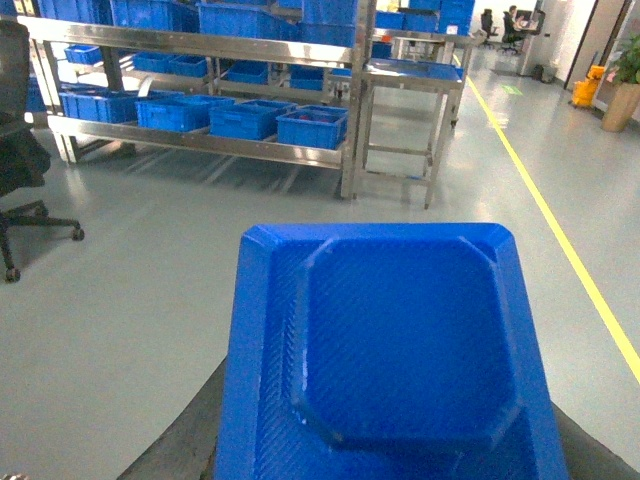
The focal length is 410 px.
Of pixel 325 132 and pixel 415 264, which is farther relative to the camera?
pixel 325 132

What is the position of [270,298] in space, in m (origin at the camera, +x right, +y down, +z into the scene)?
(-0.010, 0.008, 0.065)

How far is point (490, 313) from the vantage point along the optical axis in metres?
0.063

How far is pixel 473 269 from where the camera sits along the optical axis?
0.212 ft

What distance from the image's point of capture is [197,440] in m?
0.065

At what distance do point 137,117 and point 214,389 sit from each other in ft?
9.679

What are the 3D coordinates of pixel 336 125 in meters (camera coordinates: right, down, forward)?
(0.035, -0.712, 2.301)

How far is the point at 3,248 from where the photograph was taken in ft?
5.785

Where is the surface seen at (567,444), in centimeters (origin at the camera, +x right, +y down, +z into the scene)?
(3.9, 3.2, 6.6)

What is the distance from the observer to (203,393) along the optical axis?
0.231 feet

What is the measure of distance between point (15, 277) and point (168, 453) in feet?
7.010

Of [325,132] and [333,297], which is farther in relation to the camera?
[325,132]

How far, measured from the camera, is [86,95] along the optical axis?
2.517 meters

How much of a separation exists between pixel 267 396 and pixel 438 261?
3.4 centimetres

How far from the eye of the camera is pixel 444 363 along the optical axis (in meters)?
0.061

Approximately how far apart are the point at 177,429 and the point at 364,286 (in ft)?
0.130

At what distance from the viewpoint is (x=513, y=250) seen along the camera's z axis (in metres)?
0.070

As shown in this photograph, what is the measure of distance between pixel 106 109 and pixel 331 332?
287.8cm

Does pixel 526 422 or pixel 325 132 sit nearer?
pixel 526 422

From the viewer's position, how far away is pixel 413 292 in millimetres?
64
